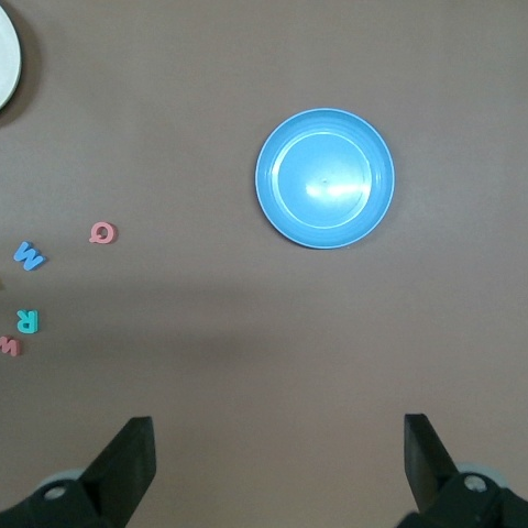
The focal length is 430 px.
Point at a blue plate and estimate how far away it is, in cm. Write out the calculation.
Position in the image: (323, 180)
Opposite edges: (255, 178), (394, 178)
Apparent size = 394 - 255 = 139 px
Physical size ≈ 19.8 cm
Depth = focal length · physical size / apparent size = 430 · 19.8 / 139 = 61.3 cm
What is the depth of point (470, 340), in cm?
64.7
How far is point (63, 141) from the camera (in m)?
0.62
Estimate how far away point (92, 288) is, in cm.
63.5
